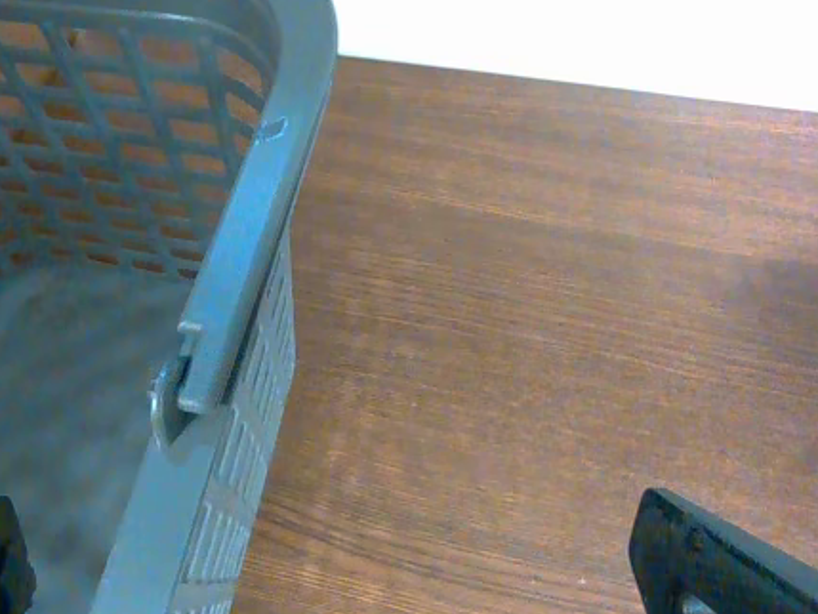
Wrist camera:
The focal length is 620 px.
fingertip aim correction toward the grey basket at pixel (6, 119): left 17.7 centimeters; up 1.7 centimeters
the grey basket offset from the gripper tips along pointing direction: 27.6 centimeters
